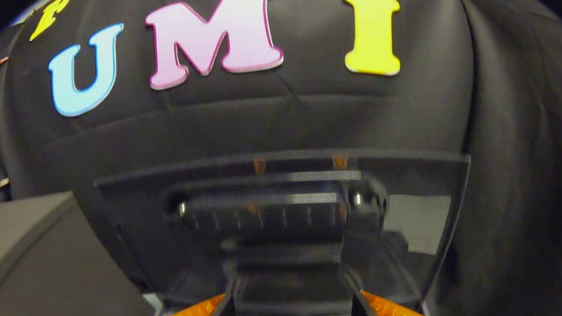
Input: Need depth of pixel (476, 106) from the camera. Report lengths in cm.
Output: ~58.7 cm
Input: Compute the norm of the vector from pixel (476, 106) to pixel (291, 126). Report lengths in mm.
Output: ~640 mm
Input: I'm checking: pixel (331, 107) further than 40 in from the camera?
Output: no
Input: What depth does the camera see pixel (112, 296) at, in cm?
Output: ~22.4 cm
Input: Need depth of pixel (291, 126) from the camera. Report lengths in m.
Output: ~0.652 m
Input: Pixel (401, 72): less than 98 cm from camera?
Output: yes
